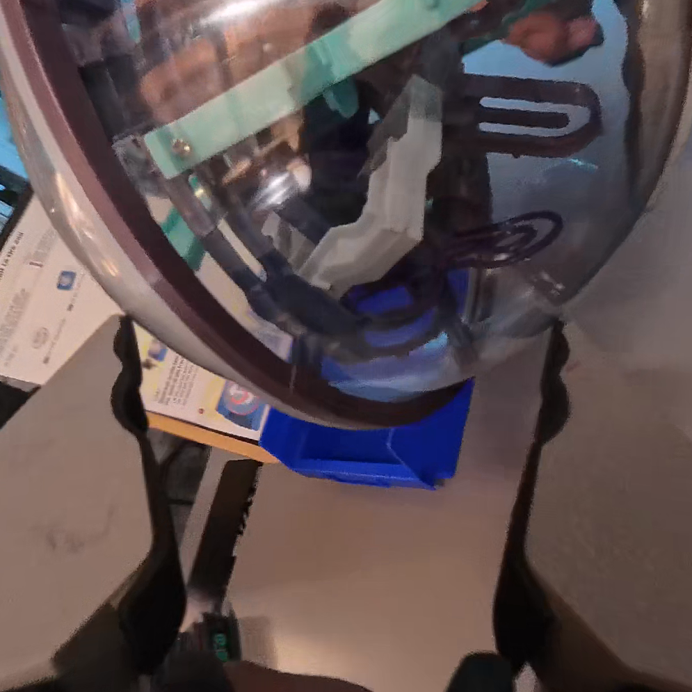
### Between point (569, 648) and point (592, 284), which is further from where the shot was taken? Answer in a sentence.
Between point (569, 648) and point (592, 284), the one that lies farther from the camera is point (592, 284).

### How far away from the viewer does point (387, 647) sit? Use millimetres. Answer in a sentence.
From where the picture was taken, point (387, 647) is about 500 millimetres away.

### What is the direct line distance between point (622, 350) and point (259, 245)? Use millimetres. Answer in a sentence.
A straight line from point (622, 350) to point (259, 245) would be 435 millimetres long.

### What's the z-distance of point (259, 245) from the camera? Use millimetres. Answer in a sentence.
From the viewpoint of this photo, point (259, 245) is 96 millimetres away.

